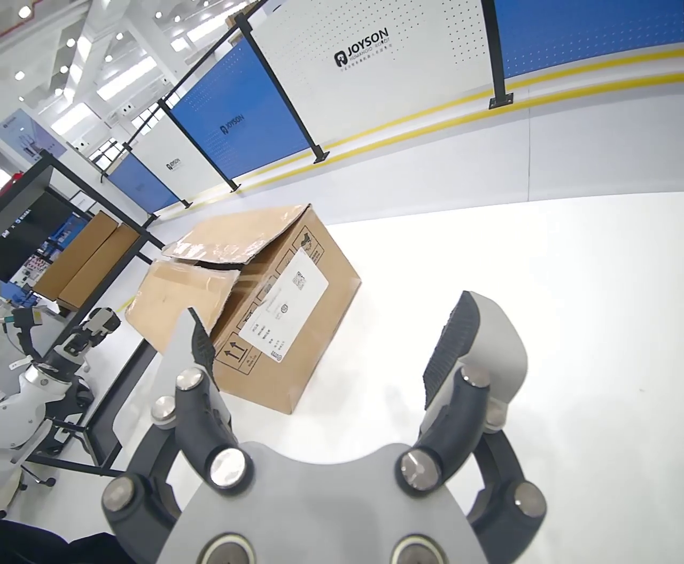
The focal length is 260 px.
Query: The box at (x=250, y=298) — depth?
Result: 0.280 meters.
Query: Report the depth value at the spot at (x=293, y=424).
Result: 0.349 meters.
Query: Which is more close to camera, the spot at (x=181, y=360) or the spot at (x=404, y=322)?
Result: The spot at (x=181, y=360).
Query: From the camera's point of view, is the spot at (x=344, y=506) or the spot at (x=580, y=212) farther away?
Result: The spot at (x=580, y=212).
